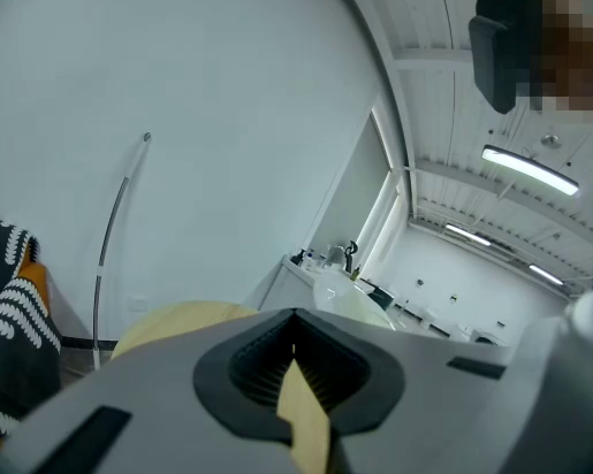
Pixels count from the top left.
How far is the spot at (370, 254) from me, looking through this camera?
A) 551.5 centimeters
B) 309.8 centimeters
B)
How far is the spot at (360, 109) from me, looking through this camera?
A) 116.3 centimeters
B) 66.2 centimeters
A)
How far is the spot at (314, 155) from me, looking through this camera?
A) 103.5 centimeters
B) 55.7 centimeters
A)
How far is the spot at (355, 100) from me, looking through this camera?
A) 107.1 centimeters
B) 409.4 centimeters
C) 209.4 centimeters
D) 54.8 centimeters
A)
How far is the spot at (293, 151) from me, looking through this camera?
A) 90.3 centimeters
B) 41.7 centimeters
A)
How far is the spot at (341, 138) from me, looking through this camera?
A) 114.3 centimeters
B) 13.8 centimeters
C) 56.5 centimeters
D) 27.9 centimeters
A)
